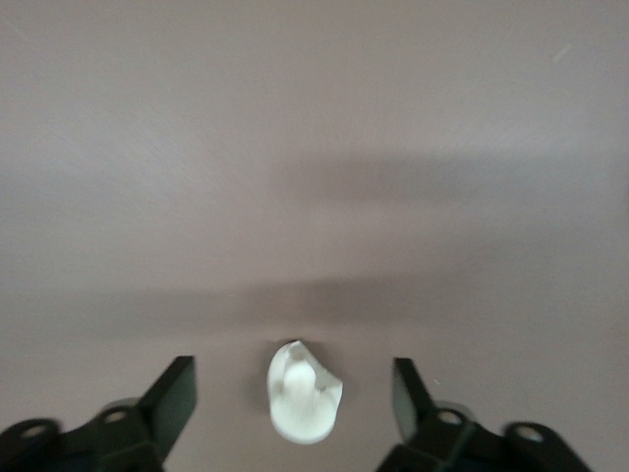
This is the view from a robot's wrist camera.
Query: Ignore everything else; how wide is the bun? No need to be exact.
Result: 5 centimeters
